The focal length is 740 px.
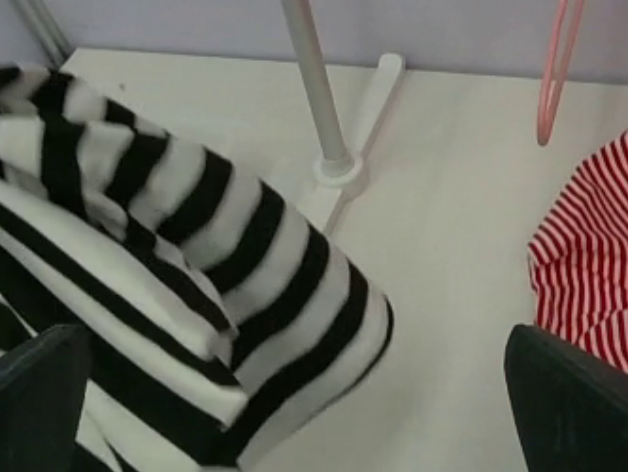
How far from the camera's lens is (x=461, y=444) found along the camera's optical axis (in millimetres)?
597

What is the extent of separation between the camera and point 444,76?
875 millimetres

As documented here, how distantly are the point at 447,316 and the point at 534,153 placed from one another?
213mm

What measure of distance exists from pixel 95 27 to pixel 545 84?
64.6cm

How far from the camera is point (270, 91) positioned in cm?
93.8

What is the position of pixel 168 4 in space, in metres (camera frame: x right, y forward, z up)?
(-0.192, 0.974, 0.305)

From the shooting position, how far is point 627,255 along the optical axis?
2.125 ft

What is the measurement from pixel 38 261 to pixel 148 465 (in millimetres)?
92

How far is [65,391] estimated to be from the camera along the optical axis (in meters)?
0.134

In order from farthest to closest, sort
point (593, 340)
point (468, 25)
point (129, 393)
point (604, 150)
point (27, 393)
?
point (468, 25), point (604, 150), point (593, 340), point (129, 393), point (27, 393)

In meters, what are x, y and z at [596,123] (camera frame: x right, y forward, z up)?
(0.294, 0.771, 0.117)

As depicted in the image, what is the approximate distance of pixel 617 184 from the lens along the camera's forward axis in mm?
698

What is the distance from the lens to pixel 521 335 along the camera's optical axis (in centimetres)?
14.2

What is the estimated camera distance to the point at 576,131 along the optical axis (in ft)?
2.536

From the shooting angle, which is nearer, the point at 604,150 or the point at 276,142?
the point at 604,150

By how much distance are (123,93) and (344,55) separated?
1.029 ft

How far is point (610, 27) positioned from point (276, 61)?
414 millimetres

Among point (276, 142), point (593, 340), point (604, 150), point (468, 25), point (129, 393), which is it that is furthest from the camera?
point (276, 142)

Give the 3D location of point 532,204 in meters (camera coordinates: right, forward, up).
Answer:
(0.214, 0.727, 0.030)

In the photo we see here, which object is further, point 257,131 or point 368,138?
point 257,131

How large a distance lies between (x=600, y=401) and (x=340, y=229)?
66.5 cm

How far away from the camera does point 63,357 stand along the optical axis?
132mm

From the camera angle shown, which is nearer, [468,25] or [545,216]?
[545,216]
